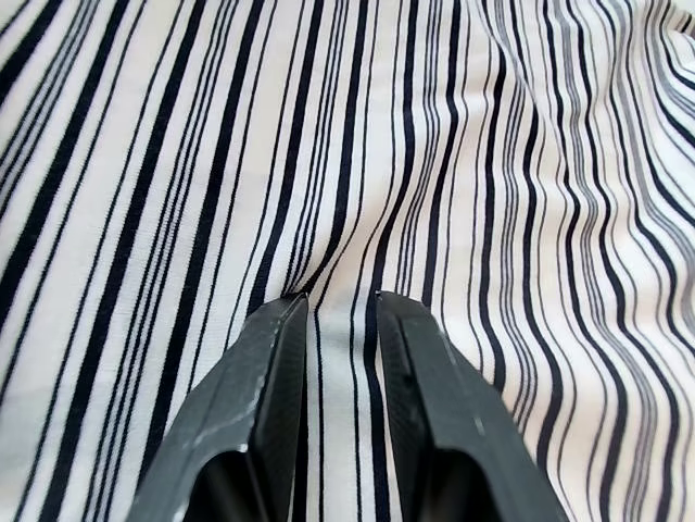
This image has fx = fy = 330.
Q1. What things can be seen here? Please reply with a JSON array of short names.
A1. ["striped cloth", "left gripper finger", "right gripper finger"]

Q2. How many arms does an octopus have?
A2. Eight arms

Q3. Which has more distance from the camera: the spot at (303, 111) or the spot at (594, 227)?
A3. the spot at (594, 227)

Q4. Report the point-to-point distance between the spot at (181, 200) and the spot at (42, 143).
A4. 33 mm

Q5. What's the straight distance from the cloth at pixel (489, 163) over to the spot at (293, 122)?
A5. 78 mm

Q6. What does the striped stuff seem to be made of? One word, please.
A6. Fabric

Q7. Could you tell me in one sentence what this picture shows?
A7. A close-up of white or cream fabric with dark stripes, slightly rumpled, with two dark gripper fingers reaching in from the bottom edge.

